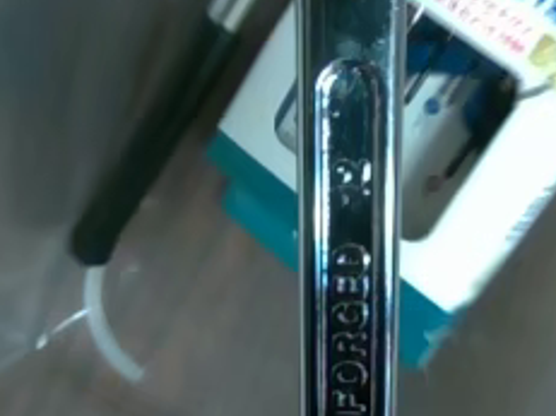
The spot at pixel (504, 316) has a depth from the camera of 21.3 cm.
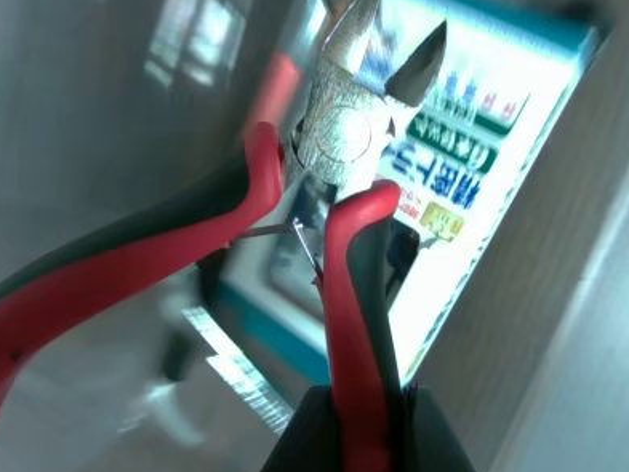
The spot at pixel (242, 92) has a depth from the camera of 20.6 cm.
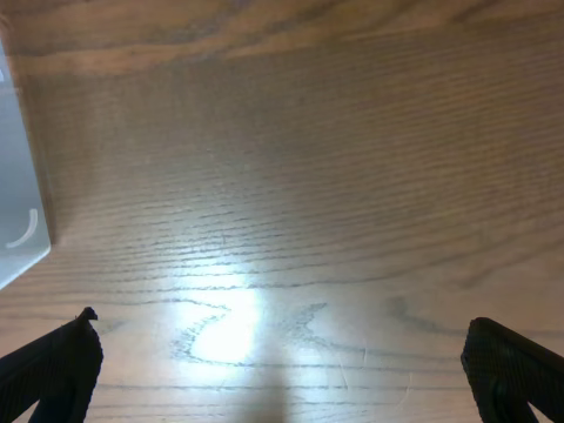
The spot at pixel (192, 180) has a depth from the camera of 26.8 cm.
